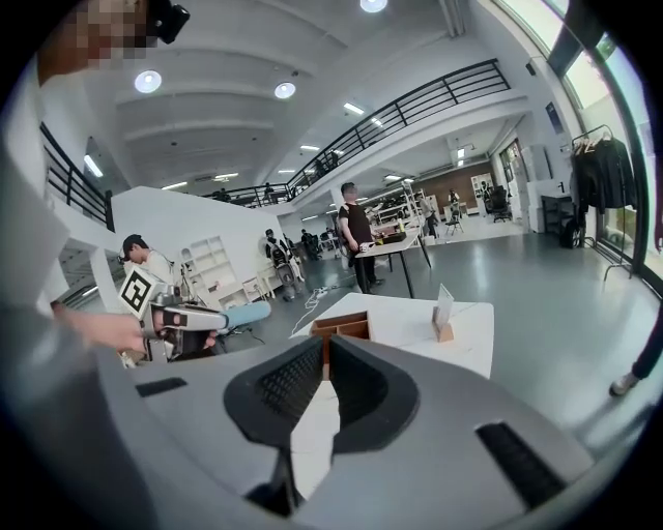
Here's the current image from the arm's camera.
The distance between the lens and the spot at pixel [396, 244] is 1715 mm.
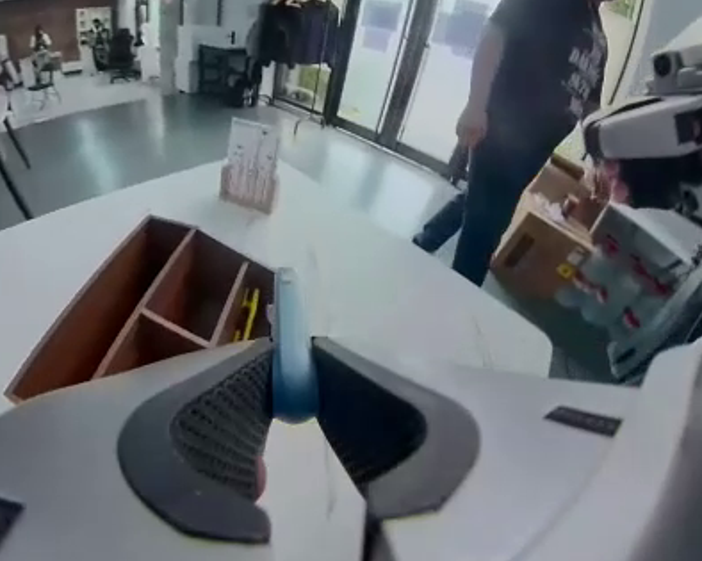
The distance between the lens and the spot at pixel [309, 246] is 411 mm.
